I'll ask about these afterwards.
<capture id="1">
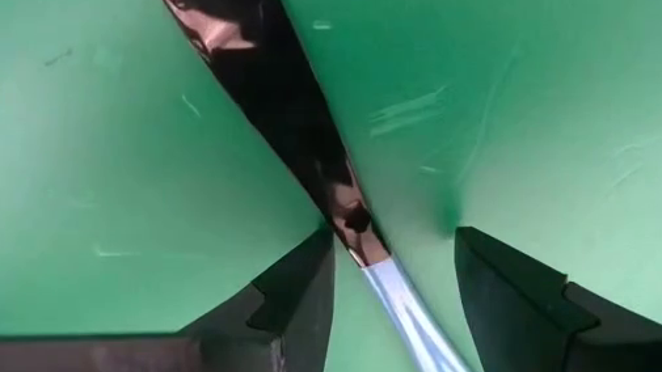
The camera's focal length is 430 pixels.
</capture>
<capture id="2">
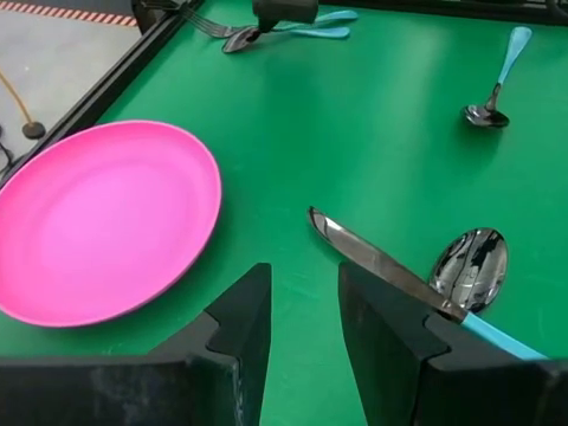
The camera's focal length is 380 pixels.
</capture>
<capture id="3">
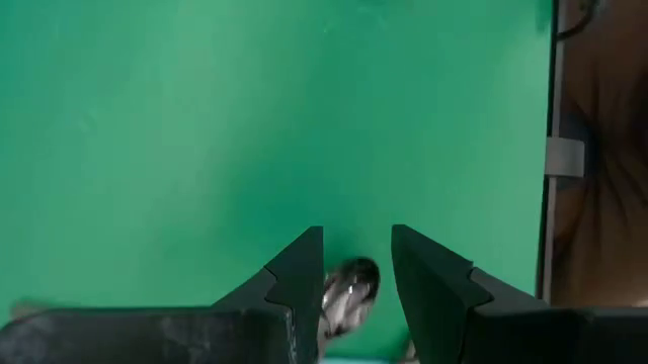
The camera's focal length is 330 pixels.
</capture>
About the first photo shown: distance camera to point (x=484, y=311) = 8.5 cm
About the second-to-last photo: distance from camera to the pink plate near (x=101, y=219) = 31.8 cm
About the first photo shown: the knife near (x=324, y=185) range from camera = 10.3 cm
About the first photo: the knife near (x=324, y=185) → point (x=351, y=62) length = 3.0 cm
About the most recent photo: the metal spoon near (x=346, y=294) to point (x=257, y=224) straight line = 5.7 cm
